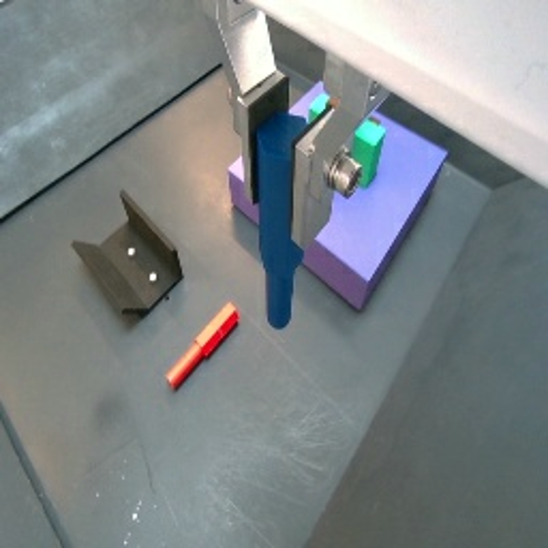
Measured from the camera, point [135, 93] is 610 mm away.
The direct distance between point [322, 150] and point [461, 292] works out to 379 mm.
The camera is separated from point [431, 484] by 272 mm.
